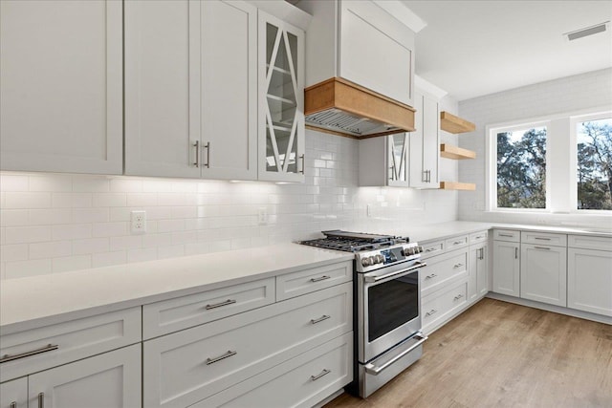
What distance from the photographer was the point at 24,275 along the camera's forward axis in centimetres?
149

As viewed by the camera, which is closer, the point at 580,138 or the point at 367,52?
the point at 367,52

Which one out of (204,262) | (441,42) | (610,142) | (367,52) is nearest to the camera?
(204,262)

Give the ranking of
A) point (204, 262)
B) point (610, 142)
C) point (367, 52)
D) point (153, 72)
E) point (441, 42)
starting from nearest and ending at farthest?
1. point (153, 72)
2. point (204, 262)
3. point (367, 52)
4. point (441, 42)
5. point (610, 142)

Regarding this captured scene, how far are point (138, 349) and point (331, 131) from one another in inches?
86.9

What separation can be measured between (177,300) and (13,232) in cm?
86

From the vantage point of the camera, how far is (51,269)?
1560 millimetres

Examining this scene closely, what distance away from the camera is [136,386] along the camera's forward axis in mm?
1243

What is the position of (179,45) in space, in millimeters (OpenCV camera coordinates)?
(-644, -806, 1634)

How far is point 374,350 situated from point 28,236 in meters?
2.05

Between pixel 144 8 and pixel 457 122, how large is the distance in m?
3.69

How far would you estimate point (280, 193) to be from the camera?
254 centimetres

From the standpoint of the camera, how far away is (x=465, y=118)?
4883 mm

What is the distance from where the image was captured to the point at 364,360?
211 cm

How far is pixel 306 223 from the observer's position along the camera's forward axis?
2734 millimetres

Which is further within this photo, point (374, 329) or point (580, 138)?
point (580, 138)

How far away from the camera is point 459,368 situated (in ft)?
8.16

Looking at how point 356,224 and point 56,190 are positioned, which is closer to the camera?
point 56,190

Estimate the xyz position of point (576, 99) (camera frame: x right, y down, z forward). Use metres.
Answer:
(3.29, -1.27, 3.91)

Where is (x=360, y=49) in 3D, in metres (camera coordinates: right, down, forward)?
(0.39, -1.11, 2.30)

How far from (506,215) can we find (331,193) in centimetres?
302

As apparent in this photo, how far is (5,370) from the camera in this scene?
39.1 inches

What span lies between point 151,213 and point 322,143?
61.1 inches
